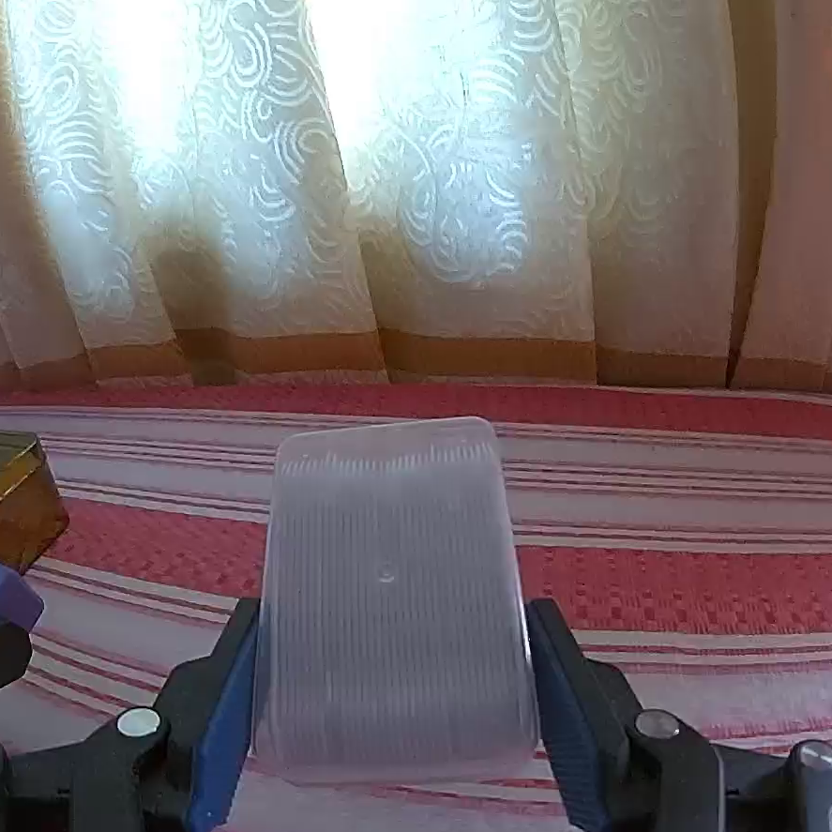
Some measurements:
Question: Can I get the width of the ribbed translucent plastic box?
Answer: approximately 0.050 meters

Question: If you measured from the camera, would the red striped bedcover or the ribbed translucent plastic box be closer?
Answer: the ribbed translucent plastic box

